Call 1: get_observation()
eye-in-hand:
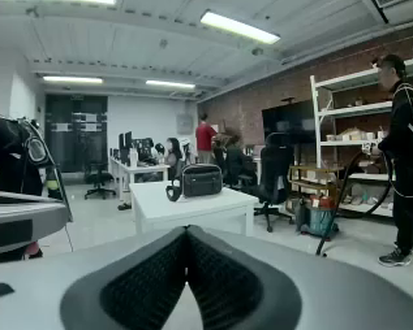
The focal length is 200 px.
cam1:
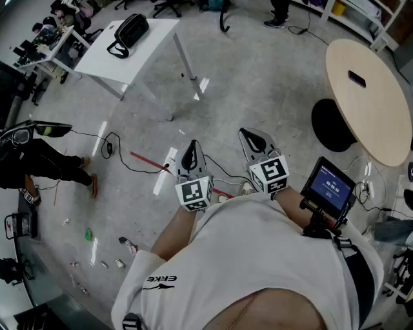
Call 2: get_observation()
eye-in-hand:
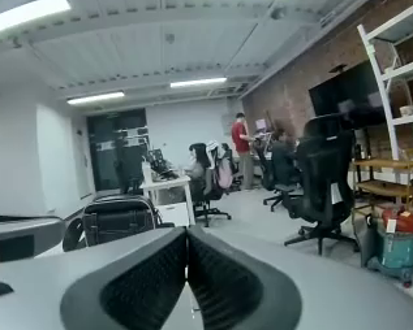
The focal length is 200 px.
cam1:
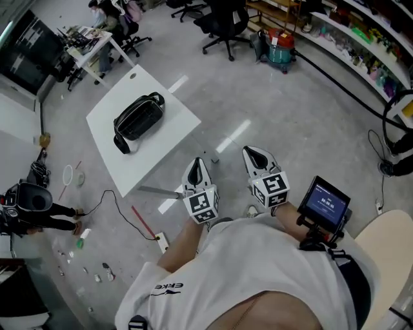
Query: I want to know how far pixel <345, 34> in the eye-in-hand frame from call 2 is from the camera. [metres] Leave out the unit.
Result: 2.11
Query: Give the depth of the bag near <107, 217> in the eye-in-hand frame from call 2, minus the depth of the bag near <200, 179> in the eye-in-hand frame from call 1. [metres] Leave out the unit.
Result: -0.54
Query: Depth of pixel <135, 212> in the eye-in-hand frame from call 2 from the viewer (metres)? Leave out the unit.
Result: 0.61
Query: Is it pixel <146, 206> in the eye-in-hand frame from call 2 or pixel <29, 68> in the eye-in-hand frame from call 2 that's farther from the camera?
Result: pixel <29, 68> in the eye-in-hand frame from call 2
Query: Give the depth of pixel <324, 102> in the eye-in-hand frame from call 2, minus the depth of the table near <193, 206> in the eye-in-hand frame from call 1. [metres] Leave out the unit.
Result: 1.47
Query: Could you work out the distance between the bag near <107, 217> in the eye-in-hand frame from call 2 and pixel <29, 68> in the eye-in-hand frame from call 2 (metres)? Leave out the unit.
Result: 3.62
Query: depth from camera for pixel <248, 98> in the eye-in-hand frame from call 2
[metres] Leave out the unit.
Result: 4.81
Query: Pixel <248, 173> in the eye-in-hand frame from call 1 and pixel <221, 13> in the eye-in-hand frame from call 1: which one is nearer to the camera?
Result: pixel <221, 13> in the eye-in-hand frame from call 1
